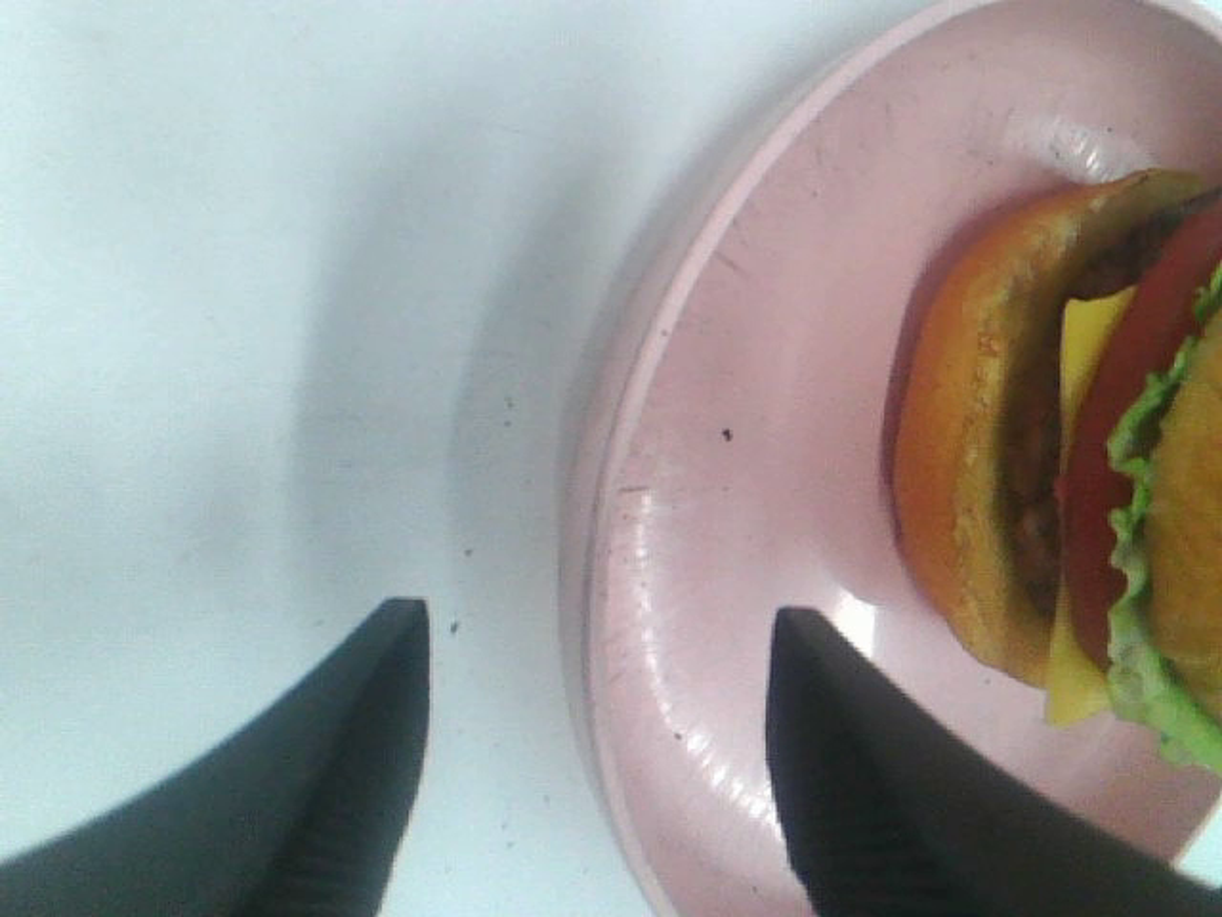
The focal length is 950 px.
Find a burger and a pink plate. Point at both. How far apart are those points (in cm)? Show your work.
Burger: pixel (1058, 469), depth ≈ 16.3 cm
Pink plate: pixel (728, 505), depth ≈ 17.4 cm
Offset in the image plane ≈ 5.5 cm
Depth offset = 17.4 − 16.3 = 1.1 cm
Straight-line distance = √(offset in the image plane² + depth offset²) = √(5.5² + 1.1²) = 5.6 cm
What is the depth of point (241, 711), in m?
0.144
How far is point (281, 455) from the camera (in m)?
0.139
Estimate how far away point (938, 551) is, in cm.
18.0
